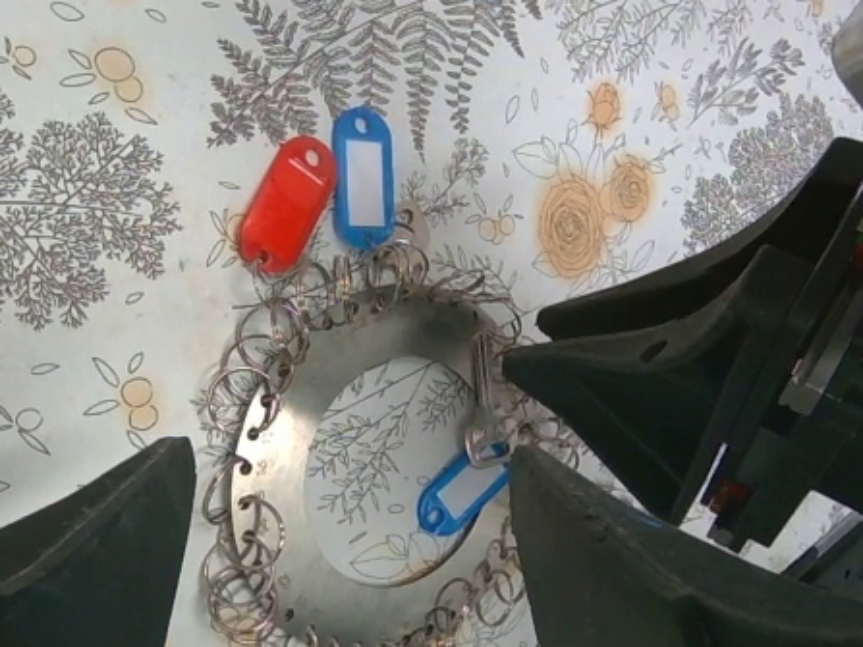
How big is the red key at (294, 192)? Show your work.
Real size ≈ 4.7 cm
Opposite edges: (259, 263), (320, 141)
Size in pixels = sqrt((320 - 259)^2 + (263 - 141)^2) = 136 px
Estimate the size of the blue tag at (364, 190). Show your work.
Real size ≈ 4.9 cm
Opposite edges: (360, 107), (367, 249)
Size in pixels = sqrt((367 - 360)^2 + (249 - 107)^2) = 142 px
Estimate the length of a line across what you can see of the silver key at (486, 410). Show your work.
Real size ≈ 5.3 cm
Opposite edges: (486, 333), (486, 466)
Size in pixels = 466 - 333 = 133 px
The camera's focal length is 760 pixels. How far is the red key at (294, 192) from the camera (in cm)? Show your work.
Depth = focal length * real size / size in pixels = 760 * 4.7 / 136 = 26.3 cm
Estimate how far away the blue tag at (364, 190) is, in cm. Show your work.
Depth = focal length * real size / size in pixels = 760 * 4.9 / 142 = 26.2 cm
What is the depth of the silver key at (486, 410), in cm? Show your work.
Depth = focal length * real size / size in pixels = 760 * 5.3 / 133 = 30.3 cm
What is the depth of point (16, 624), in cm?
7.5
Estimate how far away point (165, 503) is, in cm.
13.0
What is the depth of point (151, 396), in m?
0.232
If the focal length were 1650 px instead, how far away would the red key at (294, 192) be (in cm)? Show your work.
Depth = focal length * real size / size in pixels = 1650 * 4.7 / 136 = 57.0 cm
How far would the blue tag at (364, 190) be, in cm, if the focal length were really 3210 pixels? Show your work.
Depth = focal length * real size / size in pixels = 3210 * 4.9 / 142 = 110.8 cm
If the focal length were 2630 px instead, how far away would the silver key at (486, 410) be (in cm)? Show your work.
Depth = focal length * real size / size in pixels = 2630 * 5.3 / 133 = 104.8 cm
